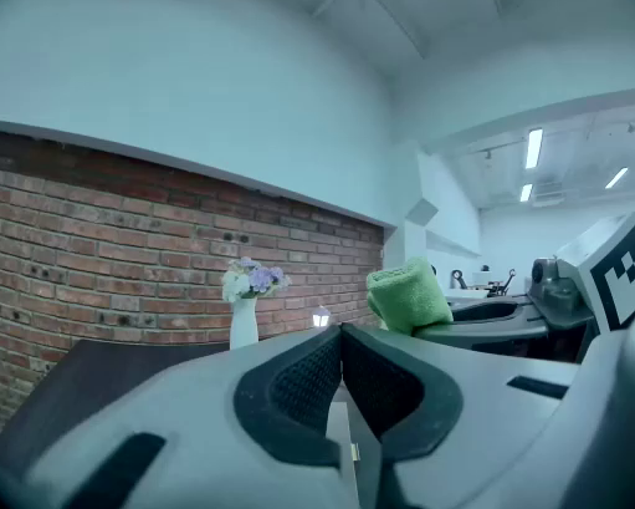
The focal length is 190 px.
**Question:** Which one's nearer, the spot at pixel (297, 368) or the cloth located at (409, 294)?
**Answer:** the spot at pixel (297, 368)

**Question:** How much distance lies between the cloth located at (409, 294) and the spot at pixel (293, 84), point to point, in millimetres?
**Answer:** 1135 mm

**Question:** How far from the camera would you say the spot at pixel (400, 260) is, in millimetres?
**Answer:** 1284 mm

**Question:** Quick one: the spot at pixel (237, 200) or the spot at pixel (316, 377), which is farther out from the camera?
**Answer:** the spot at pixel (237, 200)

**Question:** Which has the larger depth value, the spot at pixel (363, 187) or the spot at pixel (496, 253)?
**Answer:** the spot at pixel (496, 253)

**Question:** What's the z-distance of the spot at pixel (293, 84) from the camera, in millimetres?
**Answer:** 757 mm

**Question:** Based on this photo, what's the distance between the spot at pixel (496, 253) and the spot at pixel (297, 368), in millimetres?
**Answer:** 5366 mm

